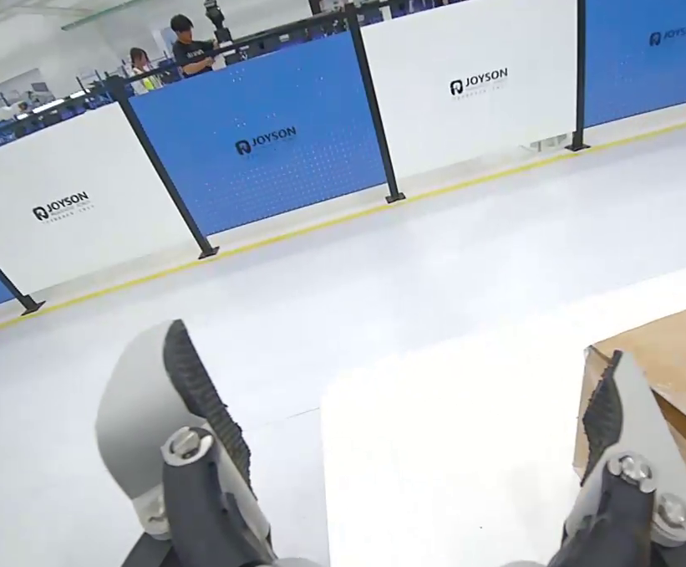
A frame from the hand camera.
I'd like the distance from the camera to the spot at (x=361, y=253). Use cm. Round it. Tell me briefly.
The camera sees the spot at (x=361, y=253) at a depth of 242 cm.
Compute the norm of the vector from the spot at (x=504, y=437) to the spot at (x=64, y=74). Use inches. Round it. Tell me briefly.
The Euclidean distance from the spot at (x=504, y=437) to the spot at (x=64, y=74) measures 279 in.
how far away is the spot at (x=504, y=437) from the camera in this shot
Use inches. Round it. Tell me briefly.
Measured from the camera, the spot at (x=504, y=437) is 16 in away.
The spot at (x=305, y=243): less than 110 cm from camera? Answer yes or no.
no
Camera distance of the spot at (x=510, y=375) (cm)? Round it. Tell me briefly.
The distance between the lens and the spot at (x=510, y=375) is 47 cm.
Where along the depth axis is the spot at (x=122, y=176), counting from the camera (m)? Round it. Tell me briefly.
Relative to the camera, the spot at (x=122, y=176) sits at a depth of 2.86 m.
